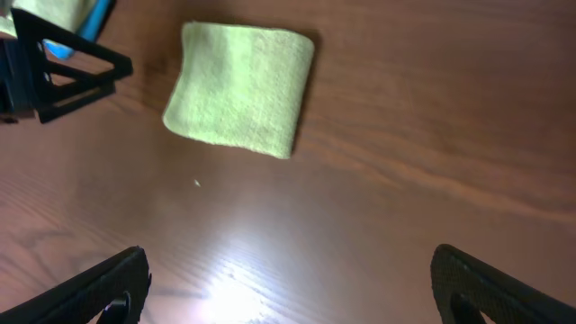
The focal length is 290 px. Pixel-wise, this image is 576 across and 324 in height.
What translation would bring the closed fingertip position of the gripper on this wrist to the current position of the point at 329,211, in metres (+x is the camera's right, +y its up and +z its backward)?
(0.048, -0.021, -0.222)

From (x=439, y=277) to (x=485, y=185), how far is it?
9.60 inches

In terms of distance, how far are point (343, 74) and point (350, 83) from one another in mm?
14

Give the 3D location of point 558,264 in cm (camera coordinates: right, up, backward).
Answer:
(24.5, -9.3, -26.0)

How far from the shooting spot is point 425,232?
0.290 m

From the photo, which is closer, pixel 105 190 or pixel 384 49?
pixel 384 49

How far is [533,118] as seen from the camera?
278mm

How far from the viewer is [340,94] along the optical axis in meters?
0.327

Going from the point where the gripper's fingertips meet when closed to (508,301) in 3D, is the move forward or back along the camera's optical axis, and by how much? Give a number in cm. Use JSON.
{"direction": "back", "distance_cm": 3.3}

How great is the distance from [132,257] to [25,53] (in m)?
0.201

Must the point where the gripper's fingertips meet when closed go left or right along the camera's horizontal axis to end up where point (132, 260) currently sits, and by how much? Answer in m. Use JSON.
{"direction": "left", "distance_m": 0.046}

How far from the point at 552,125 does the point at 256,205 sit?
30.6 centimetres

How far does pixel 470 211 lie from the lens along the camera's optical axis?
0.926 feet

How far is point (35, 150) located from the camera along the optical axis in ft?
1.427

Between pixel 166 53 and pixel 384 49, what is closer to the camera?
pixel 384 49

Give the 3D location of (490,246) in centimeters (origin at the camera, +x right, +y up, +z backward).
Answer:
(19.5, -8.1, -27.5)

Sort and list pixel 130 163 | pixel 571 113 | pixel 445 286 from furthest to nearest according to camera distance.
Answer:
pixel 130 163, pixel 571 113, pixel 445 286

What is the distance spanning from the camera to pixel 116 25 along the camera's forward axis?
421 millimetres

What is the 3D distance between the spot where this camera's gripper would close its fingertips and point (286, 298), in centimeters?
25.1

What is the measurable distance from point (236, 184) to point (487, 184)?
0.263m

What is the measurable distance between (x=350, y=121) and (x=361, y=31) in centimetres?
10.5

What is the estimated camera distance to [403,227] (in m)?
0.296

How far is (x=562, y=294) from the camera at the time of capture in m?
0.257

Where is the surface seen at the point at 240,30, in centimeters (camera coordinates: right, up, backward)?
(-4.8, 14.2, -31.5)

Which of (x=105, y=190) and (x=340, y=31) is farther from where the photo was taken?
(x=105, y=190)

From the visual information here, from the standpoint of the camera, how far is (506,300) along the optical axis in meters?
0.062

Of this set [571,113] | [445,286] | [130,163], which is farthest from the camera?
[130,163]
